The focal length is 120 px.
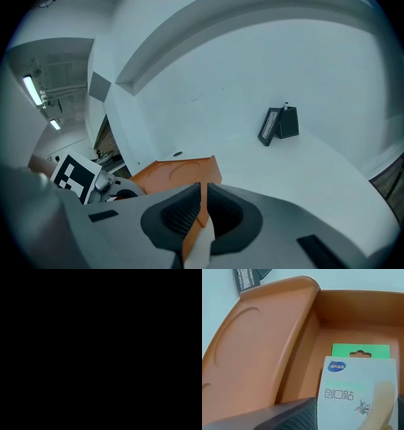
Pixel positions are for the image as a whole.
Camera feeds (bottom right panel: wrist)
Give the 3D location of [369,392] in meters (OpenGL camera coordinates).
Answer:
(0.049, -0.035, -0.078)

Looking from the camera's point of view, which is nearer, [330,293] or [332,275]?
[330,293]

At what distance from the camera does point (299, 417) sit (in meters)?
0.075

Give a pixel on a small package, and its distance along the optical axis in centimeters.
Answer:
(359,411), 7.6 centimeters

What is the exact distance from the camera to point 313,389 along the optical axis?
0.134 m

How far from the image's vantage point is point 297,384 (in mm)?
134

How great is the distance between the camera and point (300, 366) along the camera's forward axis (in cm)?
13.7

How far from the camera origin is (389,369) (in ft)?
0.247

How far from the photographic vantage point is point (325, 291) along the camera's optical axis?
0.124m

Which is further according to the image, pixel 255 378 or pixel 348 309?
pixel 348 309

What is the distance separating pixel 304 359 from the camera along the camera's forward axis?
142 millimetres

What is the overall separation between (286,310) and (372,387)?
11.2 cm

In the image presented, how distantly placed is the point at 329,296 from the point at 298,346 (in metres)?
0.067

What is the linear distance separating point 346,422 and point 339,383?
32mm

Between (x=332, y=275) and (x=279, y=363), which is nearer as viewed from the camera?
(x=279, y=363)

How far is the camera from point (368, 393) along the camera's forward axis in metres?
0.078

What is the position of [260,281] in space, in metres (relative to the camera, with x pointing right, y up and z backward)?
(-0.188, 0.262, -0.460)

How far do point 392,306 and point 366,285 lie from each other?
130 millimetres
